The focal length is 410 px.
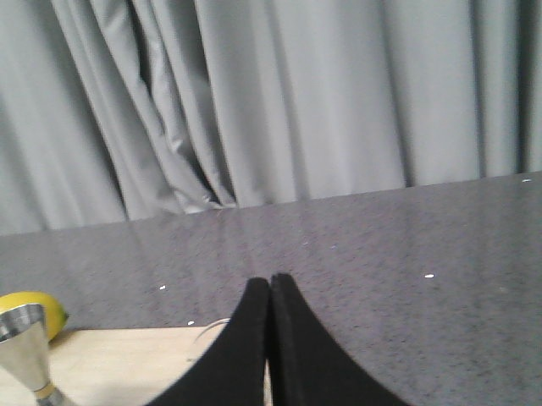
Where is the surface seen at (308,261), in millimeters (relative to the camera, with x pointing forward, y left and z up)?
(539, -45, -88)

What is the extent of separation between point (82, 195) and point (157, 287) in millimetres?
355

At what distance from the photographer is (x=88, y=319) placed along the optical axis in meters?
0.526

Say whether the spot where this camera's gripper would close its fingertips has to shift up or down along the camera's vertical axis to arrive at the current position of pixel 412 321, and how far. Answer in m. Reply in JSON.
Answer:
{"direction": "down", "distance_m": 0.091}

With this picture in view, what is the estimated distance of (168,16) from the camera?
2.042 feet

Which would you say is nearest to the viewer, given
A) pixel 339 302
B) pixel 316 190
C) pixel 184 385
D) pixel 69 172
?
pixel 184 385

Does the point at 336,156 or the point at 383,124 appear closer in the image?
the point at 383,124

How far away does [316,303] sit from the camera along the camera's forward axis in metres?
0.457

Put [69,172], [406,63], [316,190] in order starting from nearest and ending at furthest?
[406,63] → [316,190] → [69,172]

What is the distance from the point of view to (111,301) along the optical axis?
55.6 cm

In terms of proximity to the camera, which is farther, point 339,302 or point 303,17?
point 303,17

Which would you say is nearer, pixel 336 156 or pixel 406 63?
pixel 406 63

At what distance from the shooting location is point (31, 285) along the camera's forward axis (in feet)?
2.133

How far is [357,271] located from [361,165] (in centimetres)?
23.6

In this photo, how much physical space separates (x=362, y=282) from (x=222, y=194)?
34.9 cm

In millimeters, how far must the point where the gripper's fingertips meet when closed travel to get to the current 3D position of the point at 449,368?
290

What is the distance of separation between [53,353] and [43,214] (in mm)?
508

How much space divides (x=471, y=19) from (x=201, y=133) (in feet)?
1.408

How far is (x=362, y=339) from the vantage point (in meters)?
0.394

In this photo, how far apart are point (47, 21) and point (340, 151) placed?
0.534 m

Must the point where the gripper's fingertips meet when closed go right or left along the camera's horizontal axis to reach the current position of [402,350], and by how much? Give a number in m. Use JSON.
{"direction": "right", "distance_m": 0.113}

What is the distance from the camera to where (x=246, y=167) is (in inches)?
28.28

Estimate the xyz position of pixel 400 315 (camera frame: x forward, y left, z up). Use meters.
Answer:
(0.412, -0.125, -0.120)

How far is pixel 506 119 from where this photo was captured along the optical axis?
0.610 m

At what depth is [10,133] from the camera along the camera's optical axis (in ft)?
2.656

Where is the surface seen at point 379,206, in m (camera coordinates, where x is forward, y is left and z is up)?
(0.638, -0.162, -0.019)

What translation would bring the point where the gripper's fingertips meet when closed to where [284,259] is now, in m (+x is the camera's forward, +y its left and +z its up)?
(0.439, -0.014, -0.056)
